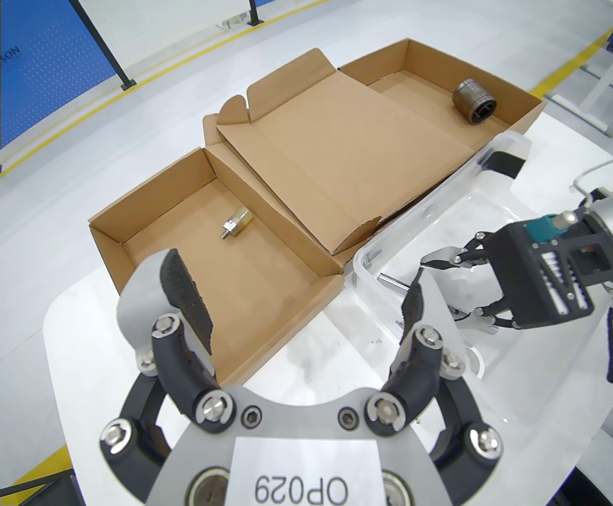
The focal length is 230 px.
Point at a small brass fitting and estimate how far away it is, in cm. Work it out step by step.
Pixel: (236, 222)
Edge pixels: (221, 238), (249, 210)
Size in pixels = √((249 − 221)² + (238 − 210)²) = 40 px
Real size ≈ 6.1 cm
Depth = focal length × real size ÷ size in pixels = 230 × 6.1 ÷ 40 = 35.1 cm
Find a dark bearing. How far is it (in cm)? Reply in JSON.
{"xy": [473, 102], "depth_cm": 39.8}
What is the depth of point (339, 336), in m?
0.29
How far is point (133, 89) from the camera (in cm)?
196.7
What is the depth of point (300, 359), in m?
0.28
